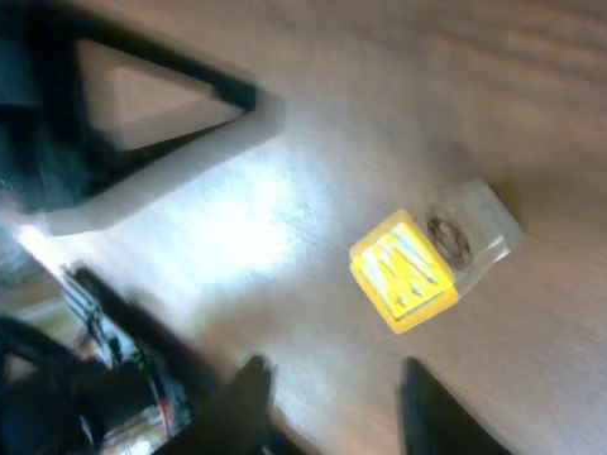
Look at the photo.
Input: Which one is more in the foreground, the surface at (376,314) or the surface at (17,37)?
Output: the surface at (17,37)
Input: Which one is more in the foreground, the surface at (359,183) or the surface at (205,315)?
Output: the surface at (359,183)
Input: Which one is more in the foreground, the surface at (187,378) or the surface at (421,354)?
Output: the surface at (421,354)
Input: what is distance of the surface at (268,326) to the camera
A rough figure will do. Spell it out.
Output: three hundred twenty-seven millimetres
